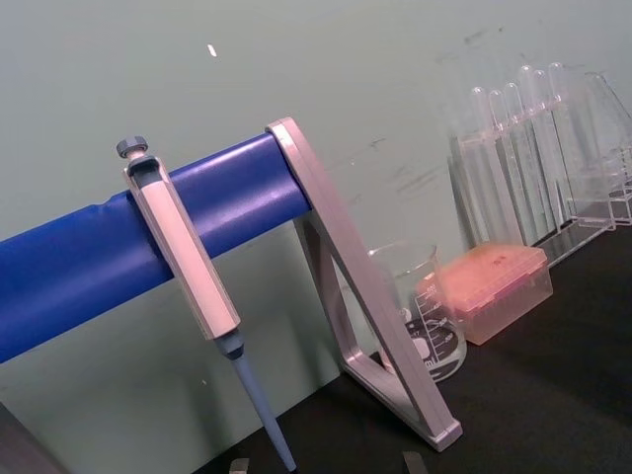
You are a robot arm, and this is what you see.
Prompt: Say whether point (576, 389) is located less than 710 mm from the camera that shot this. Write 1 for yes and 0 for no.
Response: 1

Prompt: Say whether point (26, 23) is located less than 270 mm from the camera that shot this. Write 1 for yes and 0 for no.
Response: 0

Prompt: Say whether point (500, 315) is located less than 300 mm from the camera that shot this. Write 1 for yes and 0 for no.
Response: 0

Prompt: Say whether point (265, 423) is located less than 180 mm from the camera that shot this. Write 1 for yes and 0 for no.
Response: 0

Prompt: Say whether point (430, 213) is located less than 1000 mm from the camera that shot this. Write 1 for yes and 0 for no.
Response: 1

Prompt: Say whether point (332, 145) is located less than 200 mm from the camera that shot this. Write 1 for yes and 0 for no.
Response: 0

